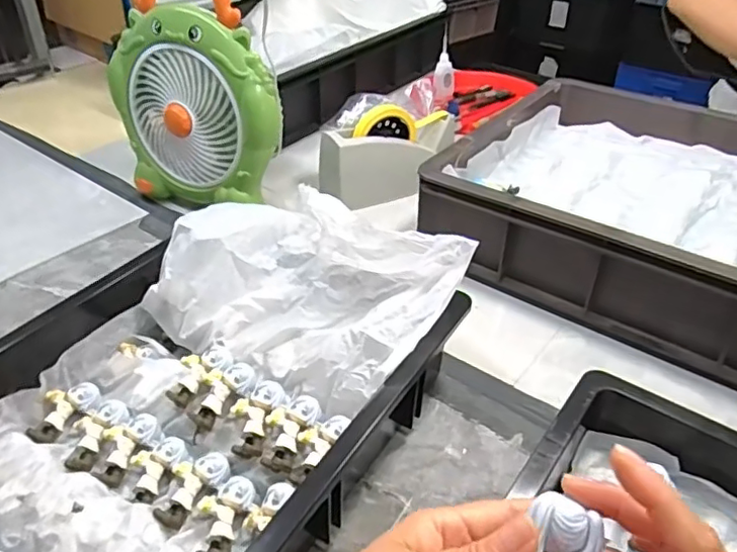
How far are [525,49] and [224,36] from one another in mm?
1664

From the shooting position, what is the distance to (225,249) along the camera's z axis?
54.4cm

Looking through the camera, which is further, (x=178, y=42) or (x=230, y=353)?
(x=178, y=42)

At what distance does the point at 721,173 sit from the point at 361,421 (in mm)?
565

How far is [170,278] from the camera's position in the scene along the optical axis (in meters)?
0.537

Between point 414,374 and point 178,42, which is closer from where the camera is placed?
point 414,374

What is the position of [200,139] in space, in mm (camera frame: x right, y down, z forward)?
(-201, -164, 715)

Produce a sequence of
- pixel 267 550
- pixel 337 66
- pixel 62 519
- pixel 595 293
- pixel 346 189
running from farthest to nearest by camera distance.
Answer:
1. pixel 337 66
2. pixel 346 189
3. pixel 595 293
4. pixel 62 519
5. pixel 267 550

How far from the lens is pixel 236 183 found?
0.715 meters

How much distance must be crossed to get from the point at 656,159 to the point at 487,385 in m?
0.403

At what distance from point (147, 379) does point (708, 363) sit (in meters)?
0.508

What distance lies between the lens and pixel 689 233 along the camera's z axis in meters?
0.633

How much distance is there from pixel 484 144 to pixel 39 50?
90.5 cm

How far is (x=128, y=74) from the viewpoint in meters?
0.712

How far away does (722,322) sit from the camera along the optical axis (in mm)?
533

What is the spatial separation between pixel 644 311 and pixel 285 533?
403 millimetres

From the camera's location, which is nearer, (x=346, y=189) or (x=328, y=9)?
(x=346, y=189)

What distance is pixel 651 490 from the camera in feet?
0.730

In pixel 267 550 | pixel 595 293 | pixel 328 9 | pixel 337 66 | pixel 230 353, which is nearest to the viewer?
pixel 267 550

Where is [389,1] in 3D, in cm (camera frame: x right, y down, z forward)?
(3.8, -50.2, 109.0)

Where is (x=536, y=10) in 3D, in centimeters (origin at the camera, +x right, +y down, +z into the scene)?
(55.5, -88.1, 198.0)

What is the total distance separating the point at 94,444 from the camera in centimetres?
47.0

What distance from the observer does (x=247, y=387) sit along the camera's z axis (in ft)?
1.567
